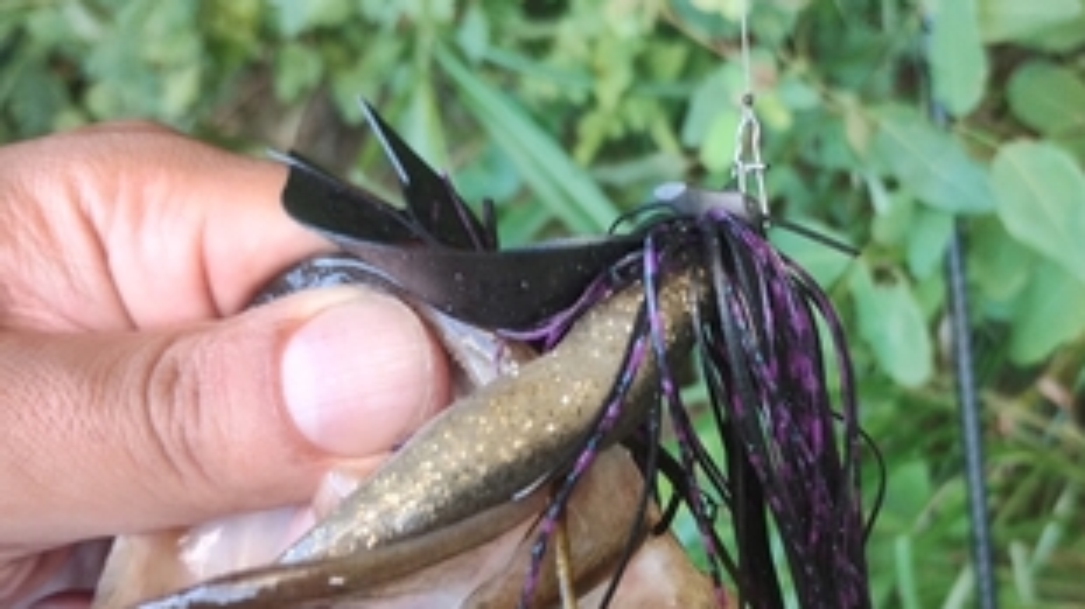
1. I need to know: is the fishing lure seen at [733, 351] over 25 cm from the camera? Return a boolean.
false
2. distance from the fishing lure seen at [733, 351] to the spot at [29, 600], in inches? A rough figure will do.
approx. 7 in
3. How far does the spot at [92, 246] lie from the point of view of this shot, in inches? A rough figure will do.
approx. 11 in
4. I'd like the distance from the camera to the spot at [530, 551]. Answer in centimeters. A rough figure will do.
approx. 19 cm
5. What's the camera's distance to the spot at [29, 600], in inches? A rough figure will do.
approx. 13 in
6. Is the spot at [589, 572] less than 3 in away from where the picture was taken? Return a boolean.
false
